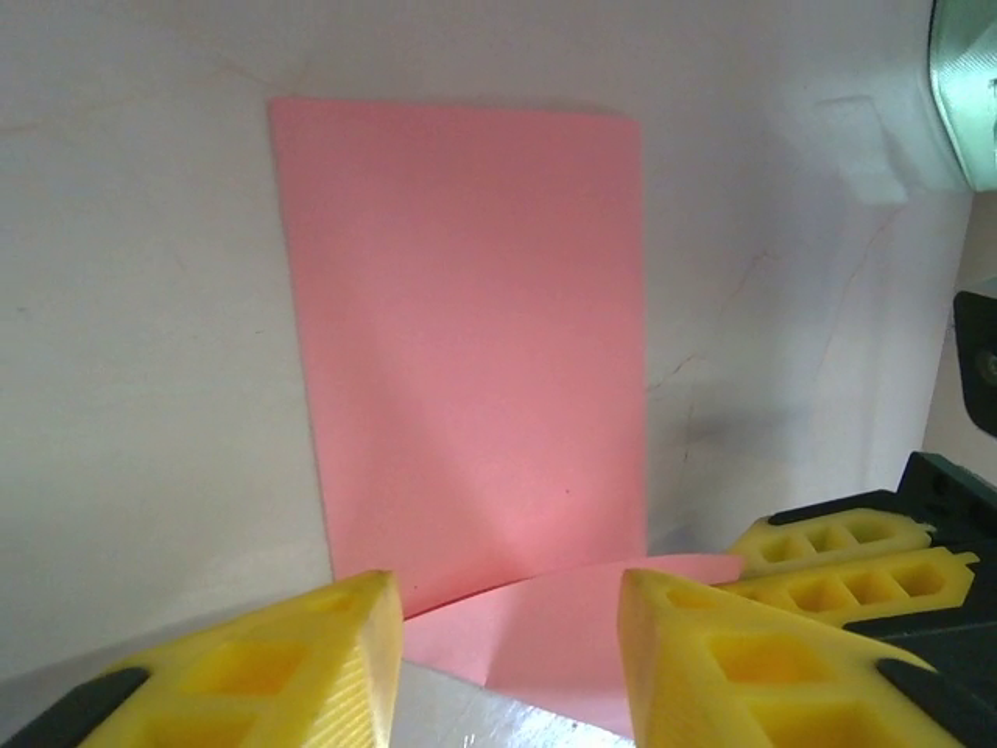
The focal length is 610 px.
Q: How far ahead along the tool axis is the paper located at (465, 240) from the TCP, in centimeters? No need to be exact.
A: Estimated 5 centimeters.
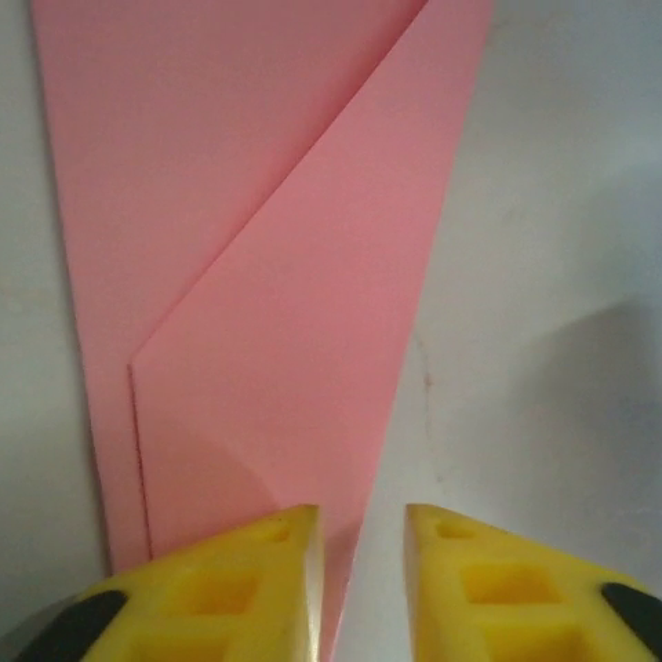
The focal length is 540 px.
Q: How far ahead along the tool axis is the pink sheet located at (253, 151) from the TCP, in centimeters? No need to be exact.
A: Estimated 2 centimeters.
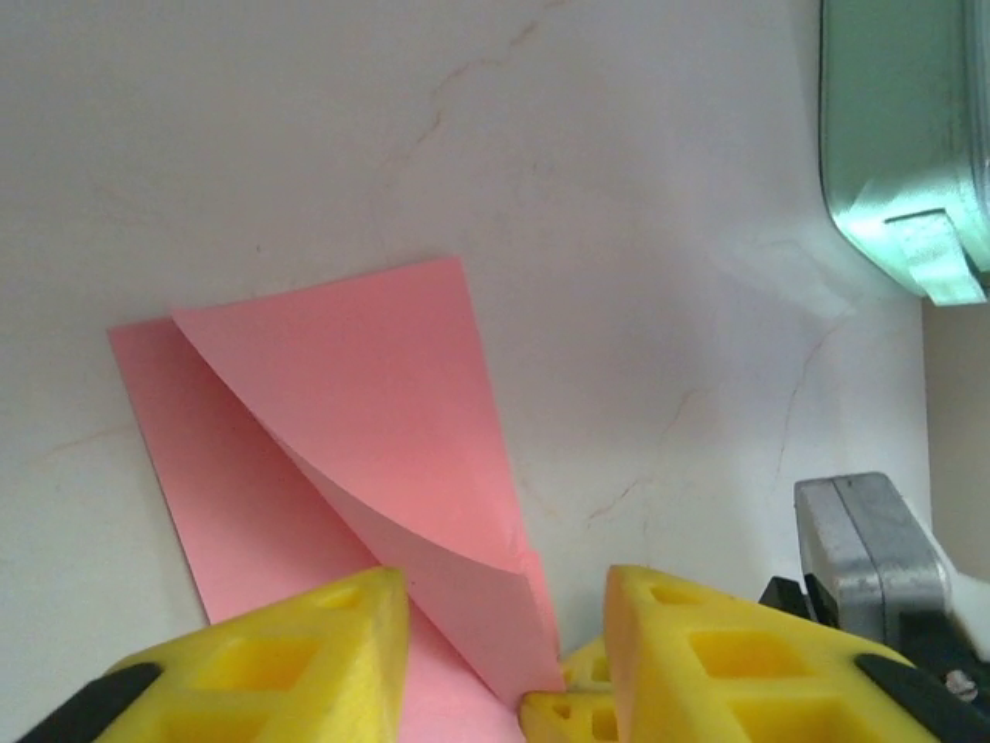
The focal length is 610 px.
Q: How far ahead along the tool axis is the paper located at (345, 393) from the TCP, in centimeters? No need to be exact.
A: Estimated 8 centimeters.
